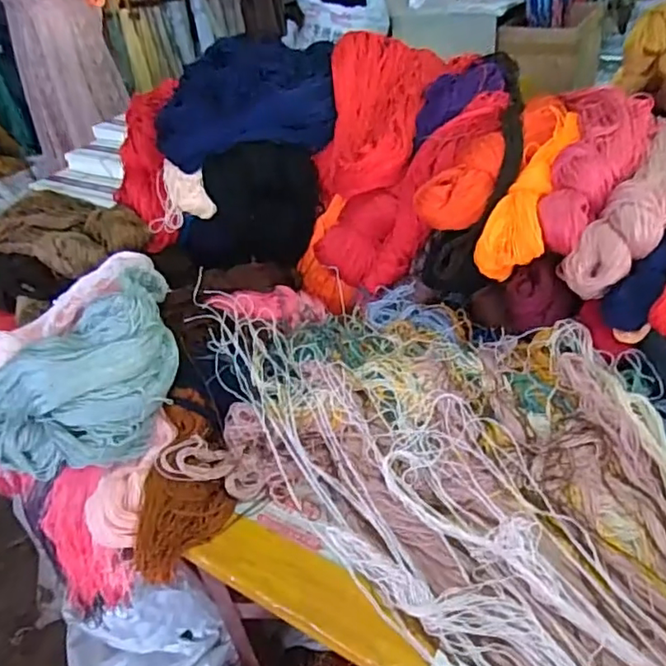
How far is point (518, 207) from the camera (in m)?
0.647
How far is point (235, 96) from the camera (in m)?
0.816
